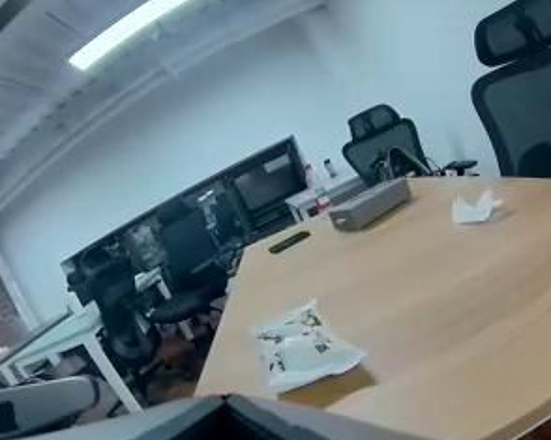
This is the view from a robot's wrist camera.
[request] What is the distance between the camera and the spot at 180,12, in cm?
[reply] 257.9 cm.
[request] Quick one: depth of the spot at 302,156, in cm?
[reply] 325.9 cm.
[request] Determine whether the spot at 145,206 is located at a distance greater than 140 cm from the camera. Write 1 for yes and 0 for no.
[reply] 1
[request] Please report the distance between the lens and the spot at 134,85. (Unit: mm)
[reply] 2447 mm.
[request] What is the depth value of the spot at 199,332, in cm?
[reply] 237.6 cm.
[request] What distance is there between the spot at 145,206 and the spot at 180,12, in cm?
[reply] 224.0 cm.
